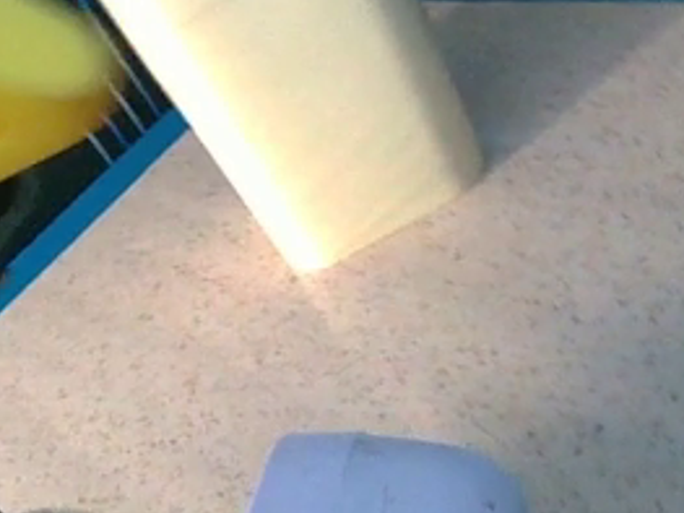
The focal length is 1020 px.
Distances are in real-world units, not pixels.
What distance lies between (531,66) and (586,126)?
81 mm

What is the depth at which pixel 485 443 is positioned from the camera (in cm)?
40.1

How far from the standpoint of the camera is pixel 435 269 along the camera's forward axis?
1.633 feet

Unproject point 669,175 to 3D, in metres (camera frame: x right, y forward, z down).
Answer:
(0.149, 0.471, -0.036)

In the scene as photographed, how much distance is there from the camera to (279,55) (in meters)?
0.467

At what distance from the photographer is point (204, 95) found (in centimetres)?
47.8

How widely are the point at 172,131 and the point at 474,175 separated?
1.012 feet

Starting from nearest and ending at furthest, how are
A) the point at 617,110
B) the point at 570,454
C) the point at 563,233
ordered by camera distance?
the point at 570,454 < the point at 563,233 < the point at 617,110

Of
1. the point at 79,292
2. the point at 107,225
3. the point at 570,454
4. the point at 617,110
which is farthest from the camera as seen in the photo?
the point at 107,225

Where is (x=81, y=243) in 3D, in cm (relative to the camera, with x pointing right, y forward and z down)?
(-17.6, 69.2, -0.8)

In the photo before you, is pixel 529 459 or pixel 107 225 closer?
pixel 529 459

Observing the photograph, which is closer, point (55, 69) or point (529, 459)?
point (55, 69)

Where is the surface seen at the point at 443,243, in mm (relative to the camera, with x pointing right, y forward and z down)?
(50, 510, -6)

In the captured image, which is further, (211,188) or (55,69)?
(211,188)

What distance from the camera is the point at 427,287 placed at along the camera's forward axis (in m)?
0.491

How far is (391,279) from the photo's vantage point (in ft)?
1.668

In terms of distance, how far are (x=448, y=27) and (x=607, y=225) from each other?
0.257 metres

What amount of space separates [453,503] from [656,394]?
31.6 centimetres

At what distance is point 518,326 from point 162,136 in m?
0.405

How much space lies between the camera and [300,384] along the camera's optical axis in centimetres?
48.0

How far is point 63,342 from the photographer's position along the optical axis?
1.993 feet

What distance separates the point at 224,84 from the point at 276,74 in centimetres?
2.4

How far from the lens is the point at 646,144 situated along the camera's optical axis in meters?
0.497
